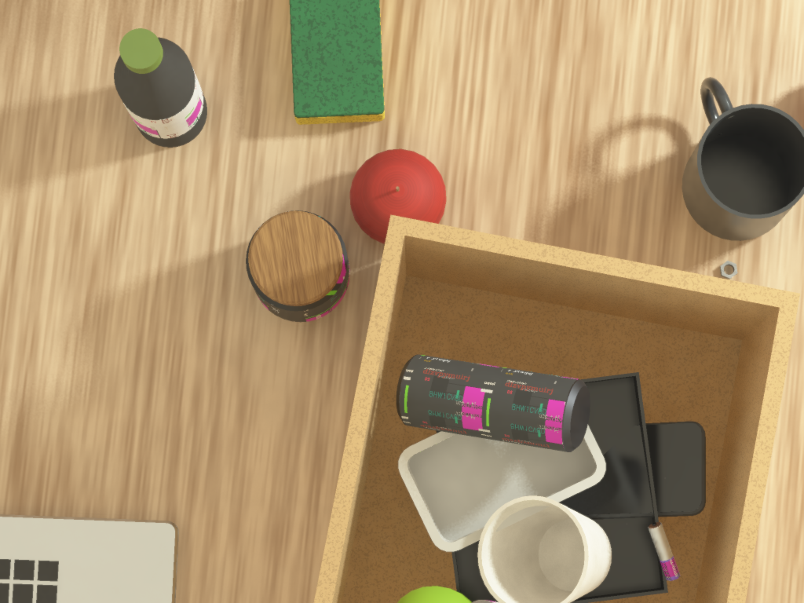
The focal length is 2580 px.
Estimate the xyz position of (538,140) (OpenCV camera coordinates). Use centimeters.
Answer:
(11.0, -13.1, 209.3)

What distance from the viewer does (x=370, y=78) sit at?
6.773 ft

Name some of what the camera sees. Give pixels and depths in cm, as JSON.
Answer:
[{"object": "nut", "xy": [732, 265], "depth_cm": 207.4}, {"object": "battery", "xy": [663, 551], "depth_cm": 190.1}]

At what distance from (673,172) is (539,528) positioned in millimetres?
339

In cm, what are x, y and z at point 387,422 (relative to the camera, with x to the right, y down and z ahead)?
(-1.2, 9.6, 206.2)

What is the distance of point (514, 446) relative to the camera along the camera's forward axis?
1.915 m

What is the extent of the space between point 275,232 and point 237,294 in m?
0.111

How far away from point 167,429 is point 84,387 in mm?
75

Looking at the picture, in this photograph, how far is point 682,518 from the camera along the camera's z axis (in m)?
2.051

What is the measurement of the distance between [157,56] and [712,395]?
0.532 meters

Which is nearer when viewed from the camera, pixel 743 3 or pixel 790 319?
pixel 790 319

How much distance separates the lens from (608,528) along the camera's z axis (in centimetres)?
194.5

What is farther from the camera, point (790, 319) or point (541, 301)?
point (541, 301)

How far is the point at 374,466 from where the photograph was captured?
2.058 metres

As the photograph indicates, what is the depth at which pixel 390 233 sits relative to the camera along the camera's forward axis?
1.862 meters

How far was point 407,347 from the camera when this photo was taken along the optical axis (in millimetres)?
2070

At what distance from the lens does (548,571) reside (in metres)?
1.936
